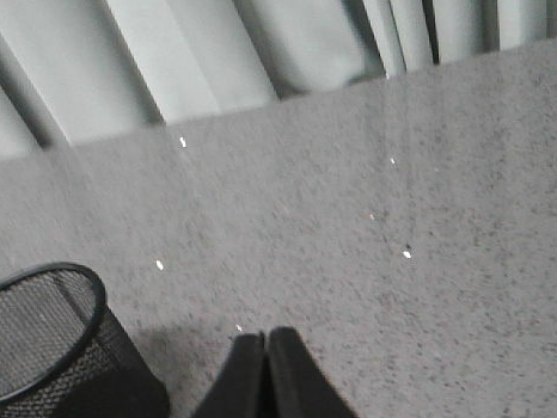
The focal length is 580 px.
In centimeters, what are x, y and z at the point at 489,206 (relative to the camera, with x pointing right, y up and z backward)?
(14.3, 0.2, -40.1)

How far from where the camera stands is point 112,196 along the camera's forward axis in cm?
54.6

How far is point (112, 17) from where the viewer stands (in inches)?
23.63

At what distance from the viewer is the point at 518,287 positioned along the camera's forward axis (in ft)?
1.13

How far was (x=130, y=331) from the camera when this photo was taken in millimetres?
401

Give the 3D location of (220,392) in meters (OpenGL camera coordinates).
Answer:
(-0.009, -0.027, -0.087)

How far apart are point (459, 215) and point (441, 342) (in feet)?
0.35

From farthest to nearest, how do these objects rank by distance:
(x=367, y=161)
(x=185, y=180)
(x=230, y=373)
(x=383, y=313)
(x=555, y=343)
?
1. (x=185, y=180)
2. (x=367, y=161)
3. (x=383, y=313)
4. (x=555, y=343)
5. (x=230, y=373)

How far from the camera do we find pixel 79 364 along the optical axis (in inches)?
10.51

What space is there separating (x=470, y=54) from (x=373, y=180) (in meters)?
0.22

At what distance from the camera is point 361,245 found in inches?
15.96

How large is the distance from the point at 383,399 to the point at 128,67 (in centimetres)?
45.6

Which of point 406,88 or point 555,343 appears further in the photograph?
point 406,88

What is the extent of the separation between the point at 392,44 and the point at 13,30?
36.8cm

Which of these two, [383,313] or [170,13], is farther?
[170,13]

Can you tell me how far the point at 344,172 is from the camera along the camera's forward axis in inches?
18.72

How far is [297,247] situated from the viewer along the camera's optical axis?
421 millimetres

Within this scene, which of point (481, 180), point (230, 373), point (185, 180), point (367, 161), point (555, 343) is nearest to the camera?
point (230, 373)

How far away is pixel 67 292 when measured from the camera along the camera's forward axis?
0.33m

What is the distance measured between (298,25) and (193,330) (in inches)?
13.60

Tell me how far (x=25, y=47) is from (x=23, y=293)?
0.35 metres

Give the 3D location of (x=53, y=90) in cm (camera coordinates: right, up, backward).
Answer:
(-23.6, 12.4, -61.4)

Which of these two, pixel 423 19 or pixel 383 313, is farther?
pixel 423 19
